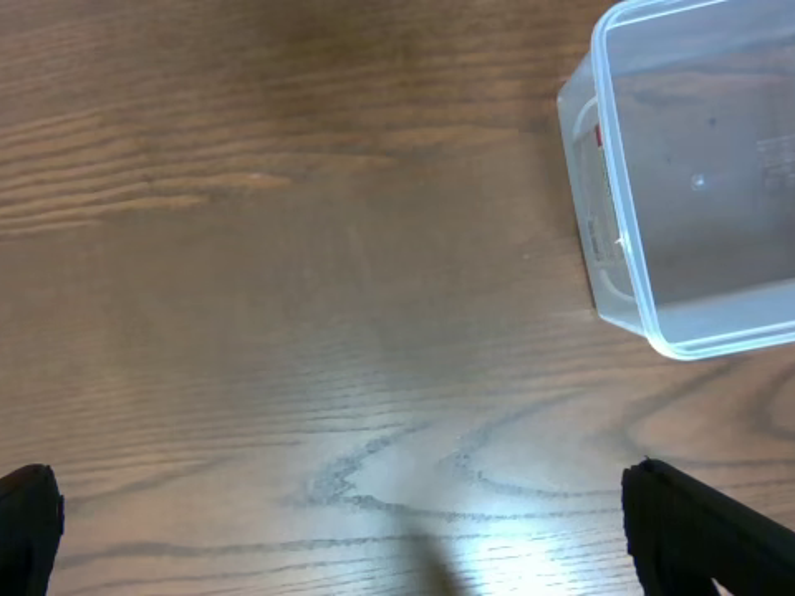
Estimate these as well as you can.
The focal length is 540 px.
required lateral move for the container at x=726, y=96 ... Right
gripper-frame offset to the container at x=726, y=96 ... Right 24.5 cm, up 3.7 cm, forward 31.3 cm
